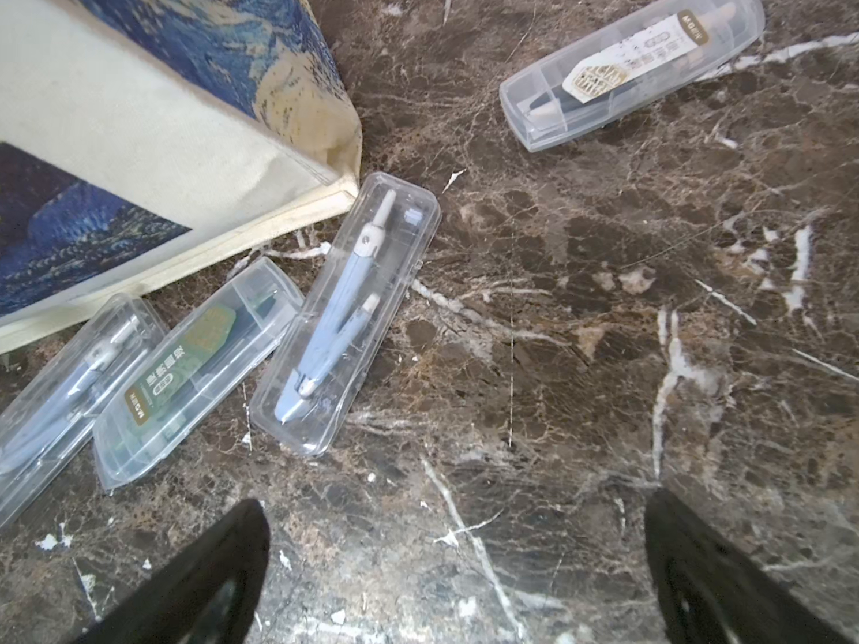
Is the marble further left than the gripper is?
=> no
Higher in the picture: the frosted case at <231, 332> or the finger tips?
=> the frosted case at <231, 332>
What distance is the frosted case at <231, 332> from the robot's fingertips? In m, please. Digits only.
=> 0.166
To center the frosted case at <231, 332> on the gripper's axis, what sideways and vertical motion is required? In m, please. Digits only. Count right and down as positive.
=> (-0.120, 0.021)
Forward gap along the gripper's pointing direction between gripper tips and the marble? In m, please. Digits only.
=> 0.099
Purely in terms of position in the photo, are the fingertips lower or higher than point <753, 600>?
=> higher
